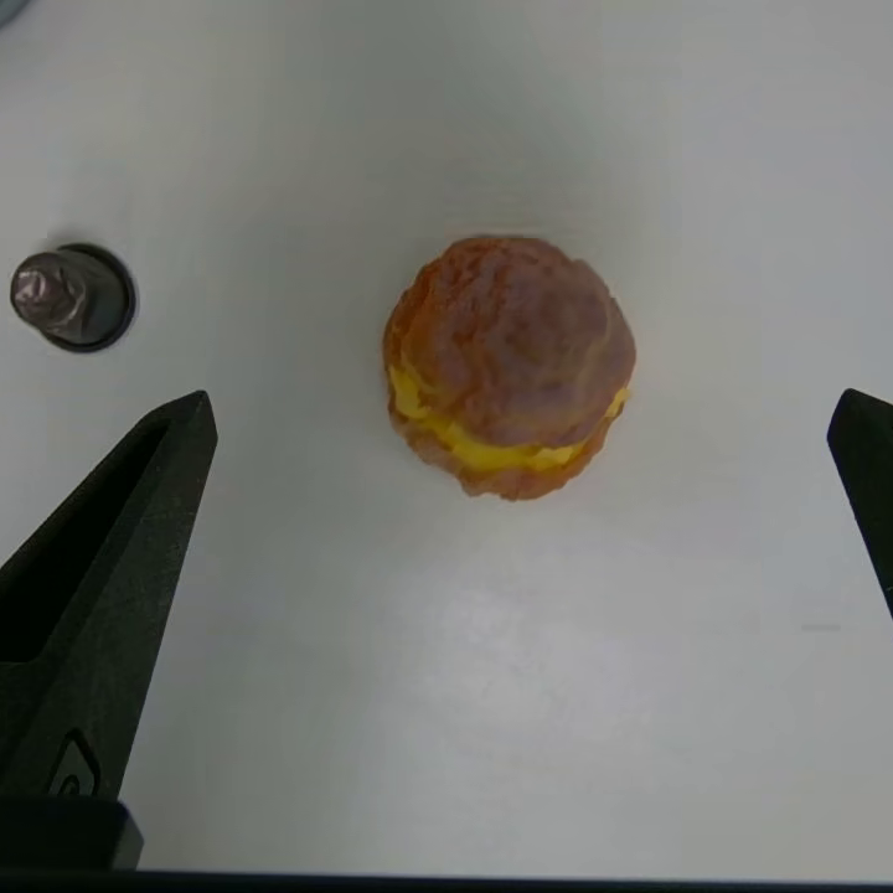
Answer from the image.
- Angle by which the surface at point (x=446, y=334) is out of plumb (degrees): 63°
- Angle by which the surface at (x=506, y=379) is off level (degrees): 14°
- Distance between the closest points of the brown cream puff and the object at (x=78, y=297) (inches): 3.4 inches
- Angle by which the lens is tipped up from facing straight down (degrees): 5°
